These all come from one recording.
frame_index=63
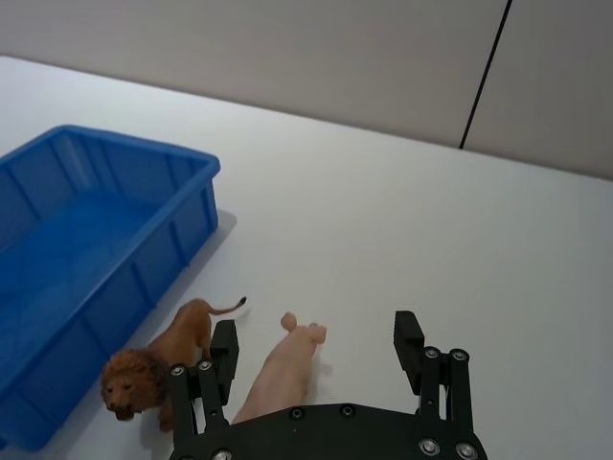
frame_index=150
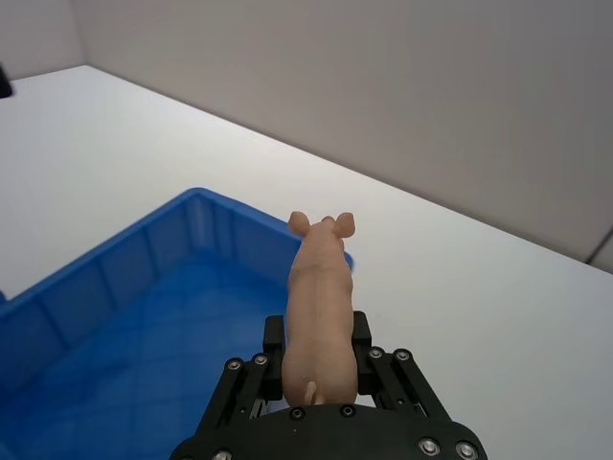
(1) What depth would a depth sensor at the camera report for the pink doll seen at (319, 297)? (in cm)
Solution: ~15.4 centimeters
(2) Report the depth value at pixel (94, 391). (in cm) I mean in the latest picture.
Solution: ~27.7 centimeters
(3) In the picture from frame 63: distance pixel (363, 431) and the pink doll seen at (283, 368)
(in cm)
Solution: ~11.7 centimeters
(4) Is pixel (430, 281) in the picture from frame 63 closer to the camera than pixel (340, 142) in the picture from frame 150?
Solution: yes
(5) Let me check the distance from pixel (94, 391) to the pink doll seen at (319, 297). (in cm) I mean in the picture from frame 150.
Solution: ~22.3 centimeters
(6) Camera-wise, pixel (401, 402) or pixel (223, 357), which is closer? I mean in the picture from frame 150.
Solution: pixel (401, 402)
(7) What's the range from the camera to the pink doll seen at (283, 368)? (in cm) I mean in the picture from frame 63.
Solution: ~21.5 centimeters
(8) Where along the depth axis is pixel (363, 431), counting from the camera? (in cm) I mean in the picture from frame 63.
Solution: ~10.4 centimeters
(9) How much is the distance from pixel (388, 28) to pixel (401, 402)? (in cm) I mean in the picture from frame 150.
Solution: ~43.0 centimeters
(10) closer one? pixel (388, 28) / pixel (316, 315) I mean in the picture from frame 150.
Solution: pixel (316, 315)
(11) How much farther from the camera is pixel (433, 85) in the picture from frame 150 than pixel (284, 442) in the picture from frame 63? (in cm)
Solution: 33.5 centimeters
